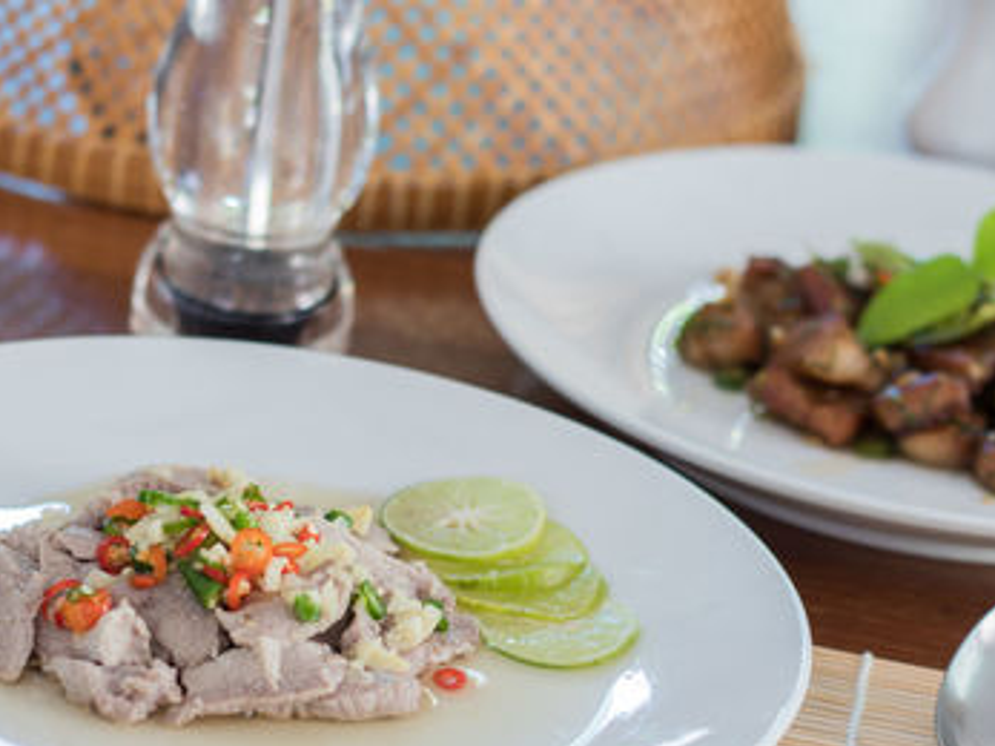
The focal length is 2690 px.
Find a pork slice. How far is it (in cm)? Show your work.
Location: (259, 681)
Edge pixels: (184, 698), (345, 667)
Span in the image = √((345 - 184)² + (698 - 667)²) = 164 px
Real span ≈ 4.1 cm
Distance from the camera = focal length · real span / span in the image = 2690 · 4.1 / 164 = 67.2 cm
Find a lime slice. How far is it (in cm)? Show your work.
Location: (465, 517)
Edge pixels: (382, 517), (546, 517)
Span in the image = 546 - 382 = 164 px
Real span ≈ 4.6 cm
Distance from the camera = focal length · real span / span in the image = 2690 · 4.6 / 164 = 75.5 cm
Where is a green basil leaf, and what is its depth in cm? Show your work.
Location: (919, 299)
Edge pixels: (858, 334), (973, 271)
Span in the image = √((973 - 858)² + (334 - 271)²) = 131 px
Real span ≈ 4.5 cm
Distance from the camera = focal length · real span / span in the image = 2690 · 4.5 / 131 = 92.4 cm
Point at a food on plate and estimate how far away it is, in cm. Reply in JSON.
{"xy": [210, 606], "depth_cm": 68.8}
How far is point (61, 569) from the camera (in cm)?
70.1
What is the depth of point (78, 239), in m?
0.977
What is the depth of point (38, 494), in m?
0.751
